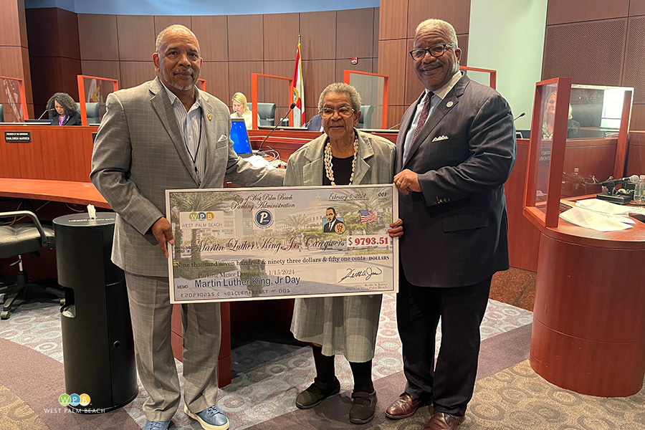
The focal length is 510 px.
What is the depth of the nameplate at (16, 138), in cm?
427.7
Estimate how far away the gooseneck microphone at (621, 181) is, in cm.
346.1
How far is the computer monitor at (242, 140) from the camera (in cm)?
364.6
